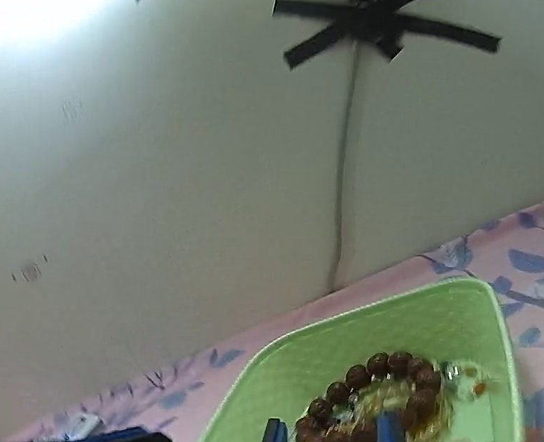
what depth is pixel column 540, row 306 at
Use inches.
10.1

Say the depth of pixel column 530, row 81. Use inches.
13.7

how far apart pixel column 540, row 306 and pixel column 129, row 358
Use inches.
19.1

Distance of pixel column 129, row 358 from the lens (inches)?
21.1

Check whether the distance from the camera to pixel column 513, row 157 exceeds 6 inches.
yes

